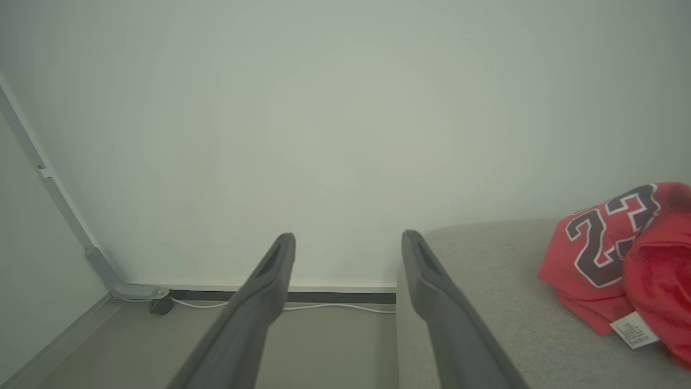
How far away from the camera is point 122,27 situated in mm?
528

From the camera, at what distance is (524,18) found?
437mm

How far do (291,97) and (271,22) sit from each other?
13.5 cm

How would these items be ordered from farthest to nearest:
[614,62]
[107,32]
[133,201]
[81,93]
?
[133,201] → [81,93] → [107,32] → [614,62]

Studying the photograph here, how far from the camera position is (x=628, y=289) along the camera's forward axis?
0.210 metres

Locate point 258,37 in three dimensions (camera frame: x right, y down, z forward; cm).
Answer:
(-16.4, -34.3, 50.9)

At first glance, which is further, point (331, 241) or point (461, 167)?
point (331, 241)

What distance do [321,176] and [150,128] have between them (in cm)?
43.0

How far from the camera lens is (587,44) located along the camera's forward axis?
1.437 feet

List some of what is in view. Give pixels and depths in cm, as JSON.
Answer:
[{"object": "red clothing", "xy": [620, 253], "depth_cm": 21.8}, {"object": "grey seat", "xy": [497, 280], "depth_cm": 33.0}]

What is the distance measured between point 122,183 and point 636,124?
121.1cm

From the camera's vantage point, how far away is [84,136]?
2.185 ft

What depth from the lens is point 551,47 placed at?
45.1 cm

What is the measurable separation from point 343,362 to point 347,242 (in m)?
0.298

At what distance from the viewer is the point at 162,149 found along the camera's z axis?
65.7cm

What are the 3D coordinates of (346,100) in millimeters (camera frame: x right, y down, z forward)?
(7, -233, 546)

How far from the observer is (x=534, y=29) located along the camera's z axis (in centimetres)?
44.1

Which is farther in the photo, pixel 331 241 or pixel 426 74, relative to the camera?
pixel 331 241
